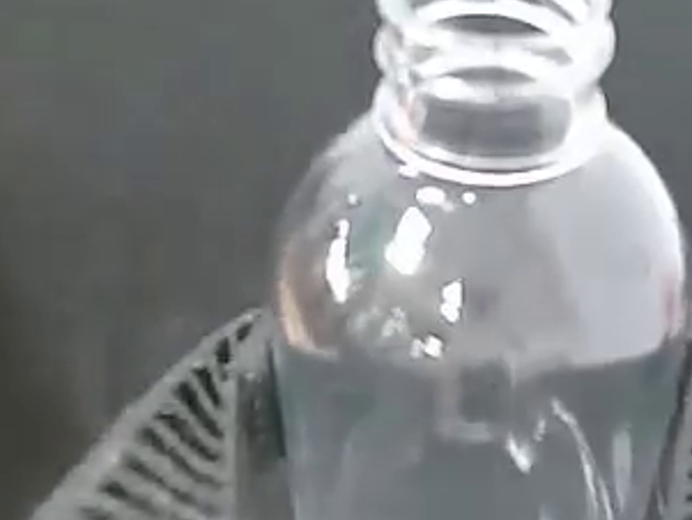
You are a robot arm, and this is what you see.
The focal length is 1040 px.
Q: which one is more distant the point at x=93, y=516 or the point at x=70, y=28
Answer in a sentence.
A: The point at x=70, y=28 is the farther one.
Q: So how far away from us is the point at x=270, y=182 in this picture? Answer in a sentence.
A: The camera is 0.24 m from the point at x=270, y=182.
Q: What's the range from the camera to the point at x=334, y=113? Answer in a sentence.
A: It's roughly 0.26 m from the lens.
Q: the depth at the point at x=1, y=102? Tell me briefly.
A: Roughly 0.25 m.
Q: How far into the scene is the point at x=118, y=279, counting from the camera? Answer in a sentence.
A: The depth is 0.23 m.
Q: Calculate the distance from the point at x=70, y=28 to the point at x=118, y=279. Tell me briefly.
A: 0.07 m
Q: Depth estimate for the point at x=187, y=270, please. Tell me briefly.
A: Close to 0.23 m.
